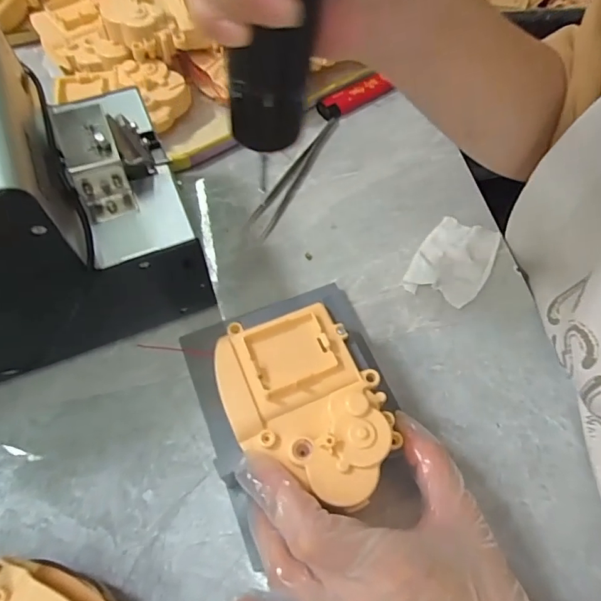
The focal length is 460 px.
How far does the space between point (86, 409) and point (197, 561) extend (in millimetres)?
110

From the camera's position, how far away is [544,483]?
267 mm

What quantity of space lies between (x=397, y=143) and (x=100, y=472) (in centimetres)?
32.2

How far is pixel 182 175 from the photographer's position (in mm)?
363

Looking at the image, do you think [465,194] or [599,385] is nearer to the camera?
[599,385]

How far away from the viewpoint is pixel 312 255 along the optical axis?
333mm

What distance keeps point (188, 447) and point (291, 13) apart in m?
0.23

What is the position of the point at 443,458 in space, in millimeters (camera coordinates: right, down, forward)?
(70, 77, 227)

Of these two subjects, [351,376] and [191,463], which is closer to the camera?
[351,376]

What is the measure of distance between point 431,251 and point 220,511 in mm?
218

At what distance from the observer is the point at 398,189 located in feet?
1.20

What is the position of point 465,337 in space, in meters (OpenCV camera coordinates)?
(0.109, 0.024, 0.308)

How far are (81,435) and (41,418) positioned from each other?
27mm

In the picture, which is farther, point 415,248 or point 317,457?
point 415,248

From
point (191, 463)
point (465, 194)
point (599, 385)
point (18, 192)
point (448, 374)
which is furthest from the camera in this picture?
point (465, 194)

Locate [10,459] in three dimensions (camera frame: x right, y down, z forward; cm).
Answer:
(-16.6, 9.1, 26.6)

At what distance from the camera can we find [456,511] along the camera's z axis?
8.28 inches

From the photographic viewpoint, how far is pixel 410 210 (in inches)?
13.97

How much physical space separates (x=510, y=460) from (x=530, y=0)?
2.953 ft

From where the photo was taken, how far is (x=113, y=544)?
0.25m

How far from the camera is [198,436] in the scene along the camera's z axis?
27.3 centimetres

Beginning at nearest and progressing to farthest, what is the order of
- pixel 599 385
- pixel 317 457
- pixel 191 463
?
pixel 317 457 < pixel 599 385 < pixel 191 463

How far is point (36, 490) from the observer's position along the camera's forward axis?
25.8 centimetres
